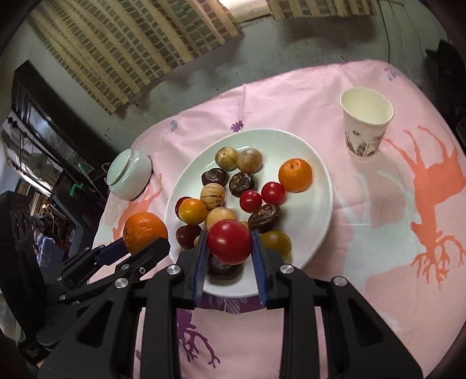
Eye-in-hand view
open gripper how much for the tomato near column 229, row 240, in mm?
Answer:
about 31mm
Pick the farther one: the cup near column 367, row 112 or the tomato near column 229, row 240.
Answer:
the cup
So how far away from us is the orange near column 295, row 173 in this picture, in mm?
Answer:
about 209mm
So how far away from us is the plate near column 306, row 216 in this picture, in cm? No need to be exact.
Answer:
about 21cm
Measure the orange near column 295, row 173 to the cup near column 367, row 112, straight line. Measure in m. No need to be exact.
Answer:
about 0.14m
